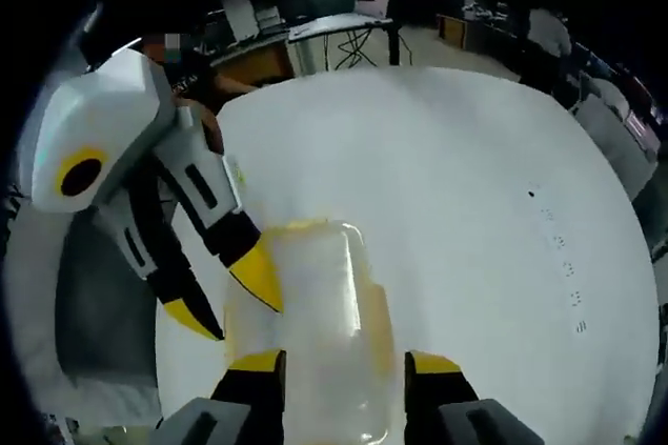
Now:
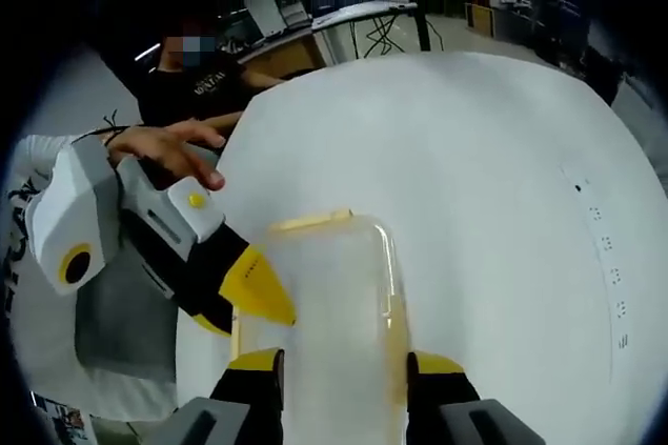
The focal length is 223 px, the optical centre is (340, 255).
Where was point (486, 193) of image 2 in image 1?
[447, 200]
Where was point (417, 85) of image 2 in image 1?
[386, 100]
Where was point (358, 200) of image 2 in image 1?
[331, 207]
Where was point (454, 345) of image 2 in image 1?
[424, 331]
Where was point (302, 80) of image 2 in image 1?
[275, 89]
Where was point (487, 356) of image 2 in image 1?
[454, 339]
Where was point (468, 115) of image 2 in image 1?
[433, 129]
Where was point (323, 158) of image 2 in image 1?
[297, 167]
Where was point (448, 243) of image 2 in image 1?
[413, 244]
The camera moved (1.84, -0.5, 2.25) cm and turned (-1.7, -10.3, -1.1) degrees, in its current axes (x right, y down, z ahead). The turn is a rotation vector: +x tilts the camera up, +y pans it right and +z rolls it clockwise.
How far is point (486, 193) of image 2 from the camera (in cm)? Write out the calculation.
In image 1: (447, 200)
Lens distortion: too large to triangulate
Depth by eye ≈ 19.3 cm
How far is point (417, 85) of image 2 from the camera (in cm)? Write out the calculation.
In image 1: (386, 100)
Lens distortion: too large to triangulate
Depth by eye ≈ 29.8 cm
